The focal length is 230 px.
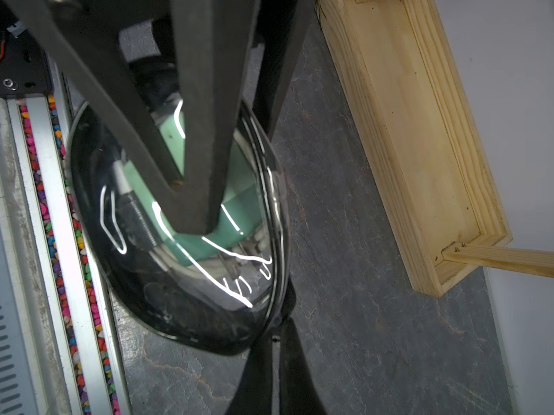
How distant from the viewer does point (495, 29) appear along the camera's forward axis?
46.2cm

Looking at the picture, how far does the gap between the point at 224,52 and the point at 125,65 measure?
0.03m

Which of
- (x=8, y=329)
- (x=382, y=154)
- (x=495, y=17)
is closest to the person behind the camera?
(x=8, y=329)

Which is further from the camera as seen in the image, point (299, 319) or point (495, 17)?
point (495, 17)

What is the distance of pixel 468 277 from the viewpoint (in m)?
0.53

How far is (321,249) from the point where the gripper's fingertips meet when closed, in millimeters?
324

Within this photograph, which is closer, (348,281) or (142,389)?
(142,389)

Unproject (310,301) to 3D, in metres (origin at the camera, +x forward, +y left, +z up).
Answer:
(0.399, -0.056, -0.147)

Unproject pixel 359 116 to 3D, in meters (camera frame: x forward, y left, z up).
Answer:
(0.429, -0.150, 0.156)

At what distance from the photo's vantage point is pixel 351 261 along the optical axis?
429 millimetres

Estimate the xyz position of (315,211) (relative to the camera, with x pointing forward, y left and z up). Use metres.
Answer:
(0.409, -0.067, -0.006)

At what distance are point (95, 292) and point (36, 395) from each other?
11.9cm

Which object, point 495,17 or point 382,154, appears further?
point 495,17

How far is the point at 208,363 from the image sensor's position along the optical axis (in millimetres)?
342

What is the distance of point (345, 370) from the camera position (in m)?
0.41

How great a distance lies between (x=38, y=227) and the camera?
0.933ft

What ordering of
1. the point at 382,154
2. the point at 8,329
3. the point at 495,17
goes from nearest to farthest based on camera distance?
the point at 8,329
the point at 382,154
the point at 495,17

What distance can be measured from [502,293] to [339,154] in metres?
0.48

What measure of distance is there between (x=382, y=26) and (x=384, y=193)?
321mm

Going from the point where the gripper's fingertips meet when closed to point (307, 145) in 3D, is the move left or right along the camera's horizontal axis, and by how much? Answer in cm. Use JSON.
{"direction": "right", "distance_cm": 5.5}

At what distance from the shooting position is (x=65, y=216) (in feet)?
0.96

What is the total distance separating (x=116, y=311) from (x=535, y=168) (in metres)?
0.76

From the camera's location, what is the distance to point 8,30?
0.28 m

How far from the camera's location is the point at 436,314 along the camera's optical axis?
48.9 centimetres

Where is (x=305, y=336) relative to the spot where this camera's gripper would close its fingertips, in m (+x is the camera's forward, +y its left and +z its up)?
(0.297, -0.048, -0.151)

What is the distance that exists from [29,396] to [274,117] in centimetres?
42.0

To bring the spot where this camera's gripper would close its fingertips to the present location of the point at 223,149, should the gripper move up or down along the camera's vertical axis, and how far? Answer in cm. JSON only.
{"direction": "up", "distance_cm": 6.2}
